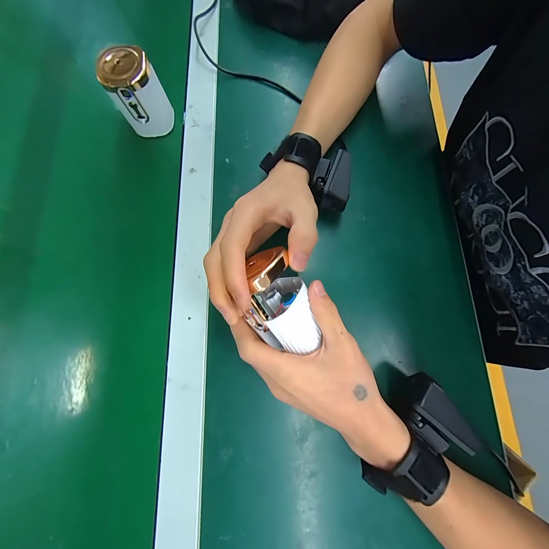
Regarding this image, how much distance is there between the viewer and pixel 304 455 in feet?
0.754

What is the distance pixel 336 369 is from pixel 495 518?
161mm

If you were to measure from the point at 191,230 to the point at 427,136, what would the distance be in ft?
1.113

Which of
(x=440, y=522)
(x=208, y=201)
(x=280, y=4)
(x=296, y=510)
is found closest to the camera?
(x=440, y=522)

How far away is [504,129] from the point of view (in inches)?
7.85

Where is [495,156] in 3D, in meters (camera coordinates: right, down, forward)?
(0.196, -0.104, 0.206)

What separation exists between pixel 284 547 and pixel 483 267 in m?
0.347

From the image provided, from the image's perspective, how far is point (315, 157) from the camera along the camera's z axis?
0.800ft

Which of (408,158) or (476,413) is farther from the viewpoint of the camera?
(408,158)

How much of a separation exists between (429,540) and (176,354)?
0.978ft

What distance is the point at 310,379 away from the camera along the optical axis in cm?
17.8

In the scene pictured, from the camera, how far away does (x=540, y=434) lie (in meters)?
0.521

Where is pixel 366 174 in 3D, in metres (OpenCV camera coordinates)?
(0.120, -0.131, 0.302)

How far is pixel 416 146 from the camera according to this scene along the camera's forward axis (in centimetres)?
31.9

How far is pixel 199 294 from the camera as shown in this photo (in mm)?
266

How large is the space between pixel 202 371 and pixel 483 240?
329mm

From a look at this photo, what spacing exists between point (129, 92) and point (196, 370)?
0.313 metres

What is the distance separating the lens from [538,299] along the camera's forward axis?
0.655 feet

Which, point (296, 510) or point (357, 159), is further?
point (357, 159)

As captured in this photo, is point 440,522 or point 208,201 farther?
point 208,201

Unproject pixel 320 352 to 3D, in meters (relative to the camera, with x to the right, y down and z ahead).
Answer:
(0.038, 0.065, 0.193)

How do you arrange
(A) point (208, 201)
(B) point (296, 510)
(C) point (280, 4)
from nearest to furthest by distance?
(B) point (296, 510), (A) point (208, 201), (C) point (280, 4)

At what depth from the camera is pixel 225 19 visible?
1.162 ft
